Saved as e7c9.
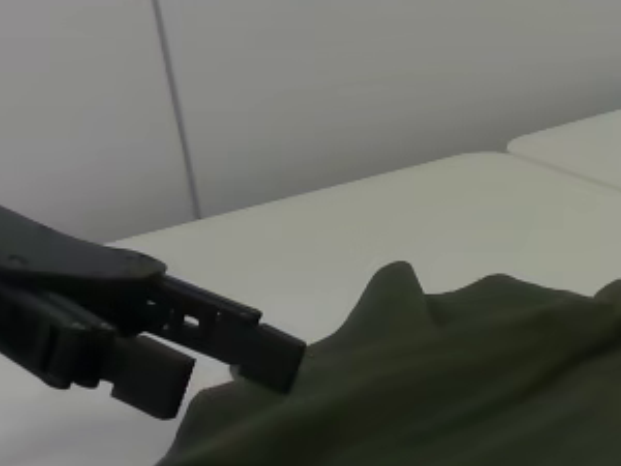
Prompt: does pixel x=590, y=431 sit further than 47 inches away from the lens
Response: no

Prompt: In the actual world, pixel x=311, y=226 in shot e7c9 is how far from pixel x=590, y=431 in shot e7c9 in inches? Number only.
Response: 12.8

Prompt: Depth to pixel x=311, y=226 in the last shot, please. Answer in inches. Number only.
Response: 30.3

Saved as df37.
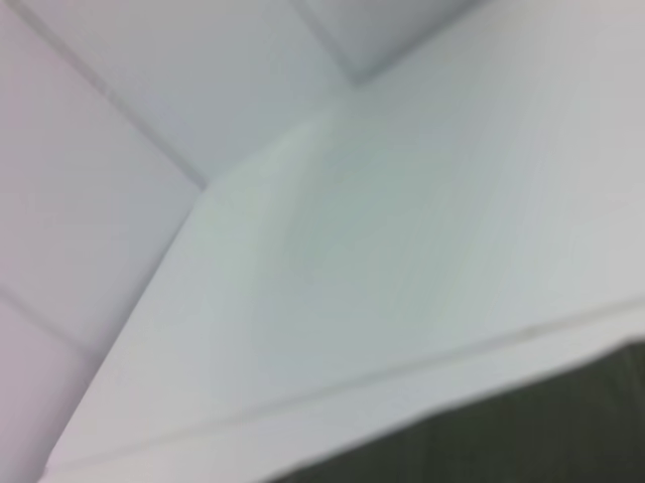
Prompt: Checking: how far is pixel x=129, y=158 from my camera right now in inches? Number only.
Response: 43.5

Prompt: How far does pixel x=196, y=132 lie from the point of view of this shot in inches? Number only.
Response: 43.9

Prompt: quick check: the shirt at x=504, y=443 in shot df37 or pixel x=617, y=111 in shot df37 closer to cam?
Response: shirt at x=504, y=443 in shot df37

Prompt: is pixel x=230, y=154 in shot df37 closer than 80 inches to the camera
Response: yes

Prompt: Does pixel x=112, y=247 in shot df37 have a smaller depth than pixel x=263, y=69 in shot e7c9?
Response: no

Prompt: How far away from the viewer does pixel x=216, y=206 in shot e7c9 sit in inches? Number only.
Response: 34.5

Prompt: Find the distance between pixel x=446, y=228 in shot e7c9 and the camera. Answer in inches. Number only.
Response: 28.7

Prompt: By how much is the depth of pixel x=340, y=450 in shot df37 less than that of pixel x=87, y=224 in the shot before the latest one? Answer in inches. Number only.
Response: 15.9

